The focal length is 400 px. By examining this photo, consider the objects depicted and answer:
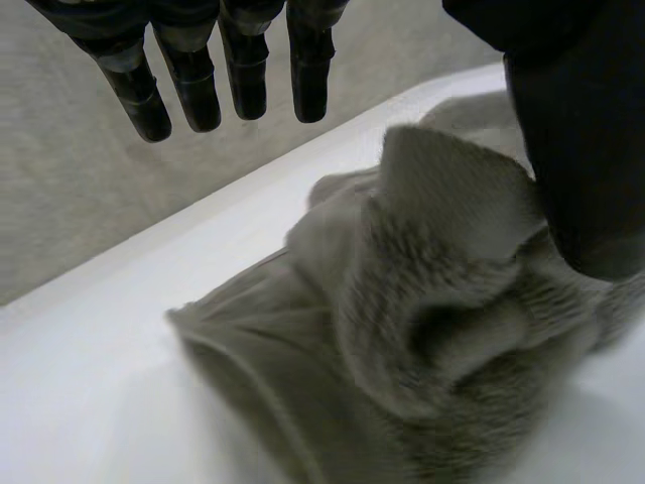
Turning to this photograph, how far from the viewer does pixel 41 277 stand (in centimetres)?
56.0

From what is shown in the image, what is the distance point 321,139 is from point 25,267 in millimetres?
505

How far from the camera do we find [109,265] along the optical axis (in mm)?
503

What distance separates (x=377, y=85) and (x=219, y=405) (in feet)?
2.590

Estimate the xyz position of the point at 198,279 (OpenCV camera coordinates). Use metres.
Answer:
(-0.105, 0.029, 0.330)

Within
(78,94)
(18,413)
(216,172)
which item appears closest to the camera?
(18,413)

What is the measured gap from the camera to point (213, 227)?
0.465 metres

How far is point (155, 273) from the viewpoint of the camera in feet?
1.284

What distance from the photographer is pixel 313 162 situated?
579 millimetres

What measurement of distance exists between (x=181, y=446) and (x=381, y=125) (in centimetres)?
57.6

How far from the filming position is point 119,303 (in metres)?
0.358

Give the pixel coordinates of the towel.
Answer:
[423, 334]

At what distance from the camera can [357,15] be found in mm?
782

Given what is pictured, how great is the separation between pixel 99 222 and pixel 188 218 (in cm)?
14.5

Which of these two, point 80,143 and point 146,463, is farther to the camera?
point 80,143

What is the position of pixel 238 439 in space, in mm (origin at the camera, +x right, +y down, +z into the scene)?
(-36, 81, 164)

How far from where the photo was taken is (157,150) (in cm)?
62.0

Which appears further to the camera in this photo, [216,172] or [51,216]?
[216,172]
